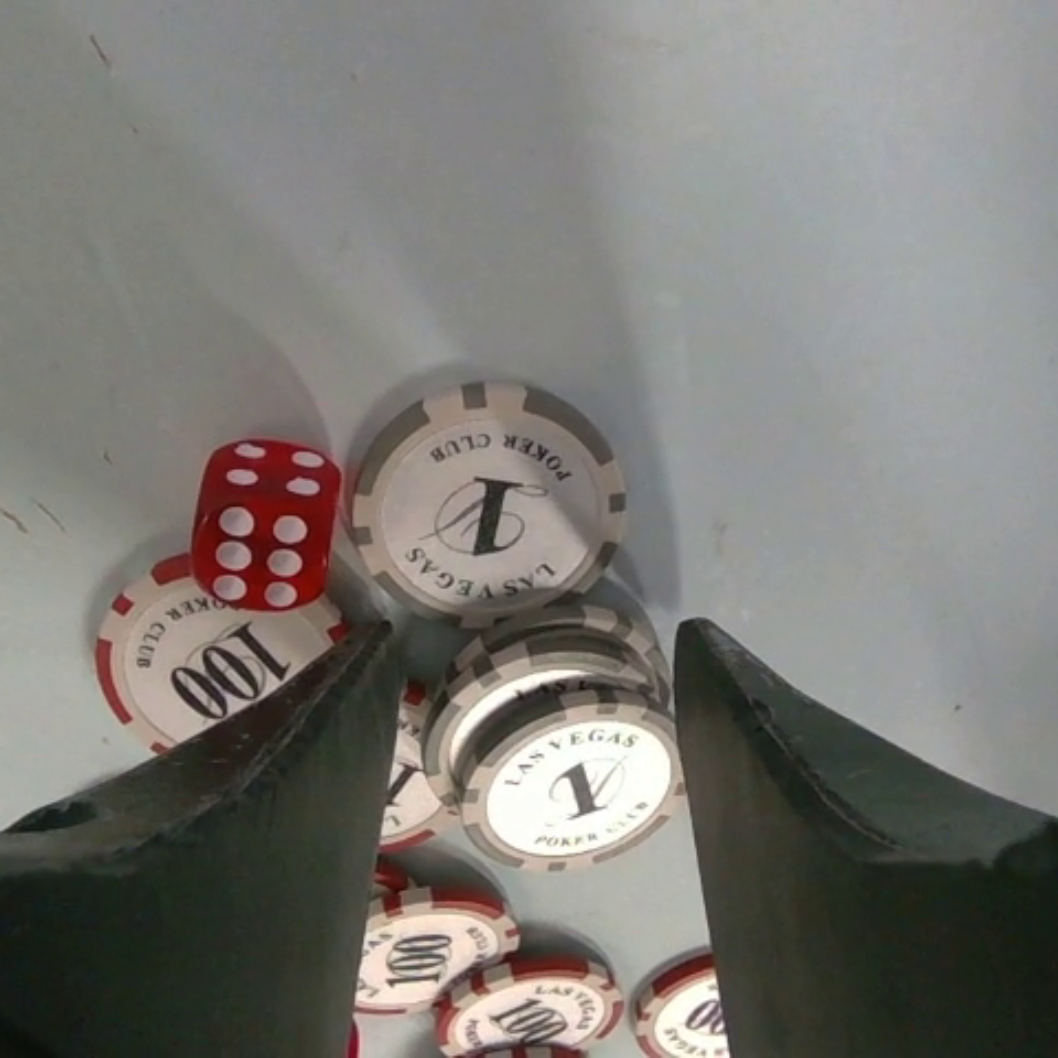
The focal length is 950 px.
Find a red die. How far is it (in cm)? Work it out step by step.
Position in the image: (270, 479)
Opposite edges: (250, 608), (278, 441)
Apparent size = sqrt((278 - 250)^2 + (608 - 441)^2) = 169 px
Physical size ≈ 2.3 cm
Distance from the camera = focal length * physical size / apparent size = 950 * 2.3 / 169 = 12.9 cm
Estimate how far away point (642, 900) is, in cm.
18.9
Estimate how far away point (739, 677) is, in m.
0.114
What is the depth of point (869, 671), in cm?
16.5
